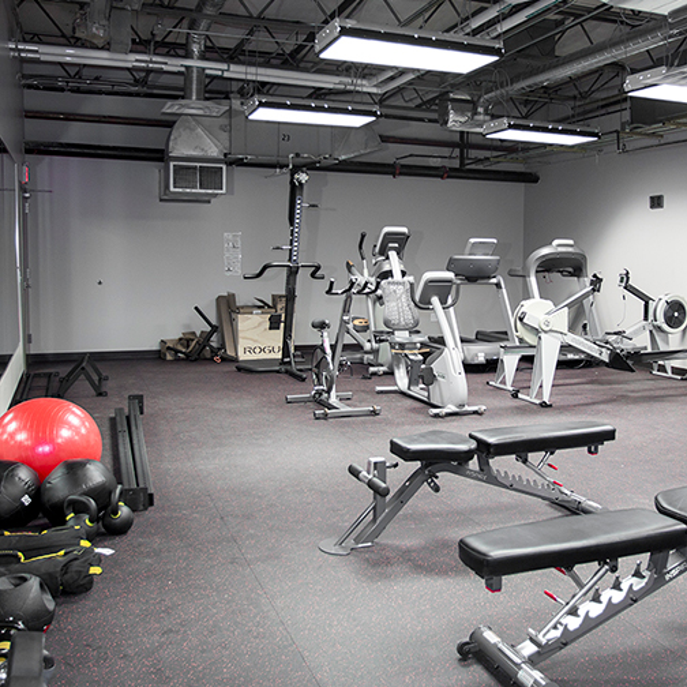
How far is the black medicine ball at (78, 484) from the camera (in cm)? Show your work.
Opposite edges: (40, 488), (115, 488)
Physical size: about 33.4 cm
Size in pixels = 115 - 40 = 75 px
Focal length: about 760 px
Distance = focal length * physical size / size in pixels = 760 * 33.4 / 75 = 338.5 cm
